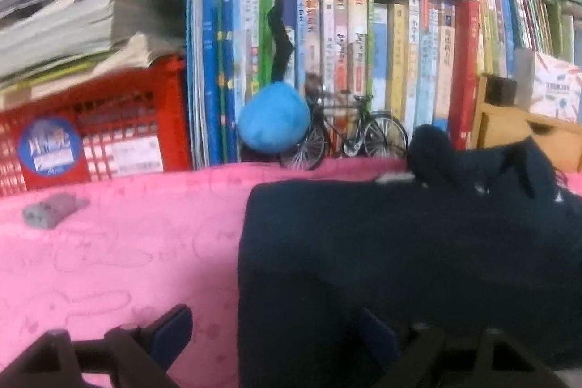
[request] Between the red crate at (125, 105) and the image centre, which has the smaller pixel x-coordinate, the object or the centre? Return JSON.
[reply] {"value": "the object"}
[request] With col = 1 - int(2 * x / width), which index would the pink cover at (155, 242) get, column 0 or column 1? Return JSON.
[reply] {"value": "column 1"}
